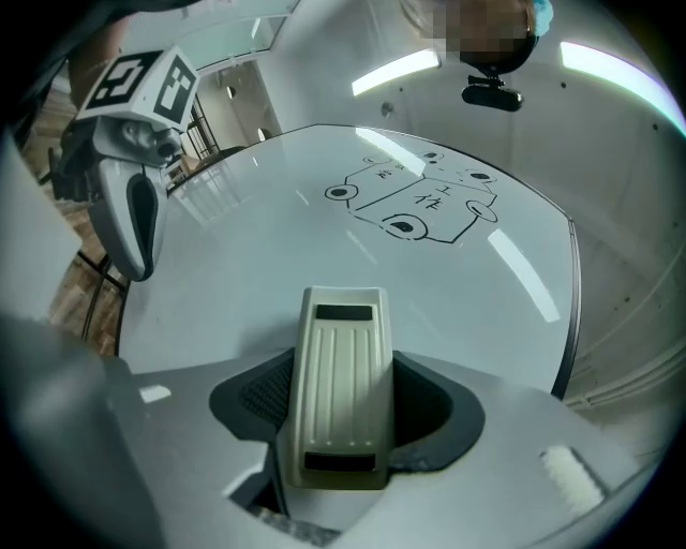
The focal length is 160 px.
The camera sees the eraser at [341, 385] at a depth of 3 in.
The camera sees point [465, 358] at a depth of 4 in.
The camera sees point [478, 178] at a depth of 10 in.
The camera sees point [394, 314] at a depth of 5 in.
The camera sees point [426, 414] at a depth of 2 in.
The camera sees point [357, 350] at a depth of 3 in.
